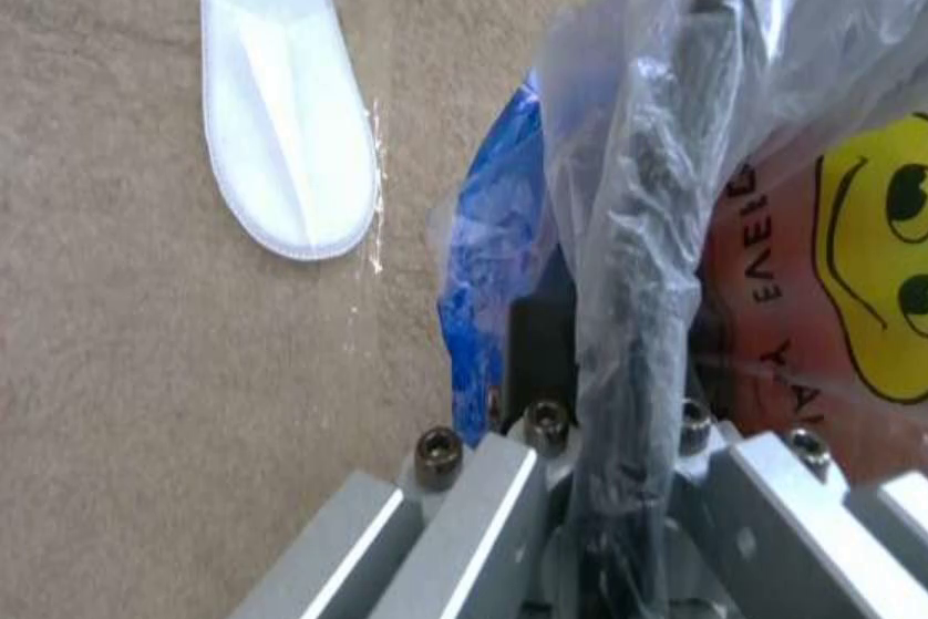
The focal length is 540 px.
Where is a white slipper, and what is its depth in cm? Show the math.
Position in the image: (282, 101)
Edges: (202, 85), (349, 57)
Size in pixels = √((349 - 202)² + (85 - 57)²) = 150 px
Actual size ≈ 10.3 cm
Depth = focal length · actual size / size in pixels = 540 · 10.3 / 150 = 37.1 cm
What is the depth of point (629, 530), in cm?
9.2
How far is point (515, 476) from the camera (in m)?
0.085
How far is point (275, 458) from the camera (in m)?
0.316
